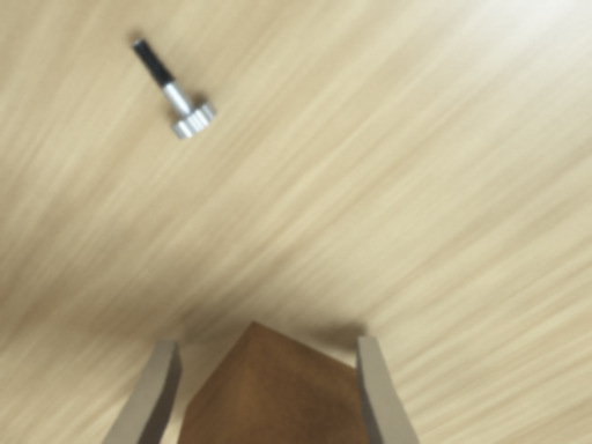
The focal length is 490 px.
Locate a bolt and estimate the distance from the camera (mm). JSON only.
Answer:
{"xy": [175, 94], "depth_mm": 93}

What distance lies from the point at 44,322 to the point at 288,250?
0.244 ft

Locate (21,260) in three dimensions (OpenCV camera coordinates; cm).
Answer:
(-7.1, 1.0, 12.6)

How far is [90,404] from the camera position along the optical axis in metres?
0.157

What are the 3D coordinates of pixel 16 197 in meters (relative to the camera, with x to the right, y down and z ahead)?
(-0.066, -0.006, 0.116)

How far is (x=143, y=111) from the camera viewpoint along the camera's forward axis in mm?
102

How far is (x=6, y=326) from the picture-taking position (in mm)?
140

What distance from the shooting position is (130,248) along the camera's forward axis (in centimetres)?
12.2

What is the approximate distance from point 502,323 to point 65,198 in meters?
0.114

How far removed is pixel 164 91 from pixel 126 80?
0.039 feet

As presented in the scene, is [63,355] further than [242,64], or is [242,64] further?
[63,355]

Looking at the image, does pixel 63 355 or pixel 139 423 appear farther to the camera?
pixel 63 355

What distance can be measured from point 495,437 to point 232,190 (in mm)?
117

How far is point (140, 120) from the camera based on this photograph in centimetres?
10.4

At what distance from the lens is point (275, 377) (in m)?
0.122

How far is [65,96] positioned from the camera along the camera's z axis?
10.2 cm

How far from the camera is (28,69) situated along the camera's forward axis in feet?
0.325

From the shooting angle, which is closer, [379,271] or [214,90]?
[214,90]
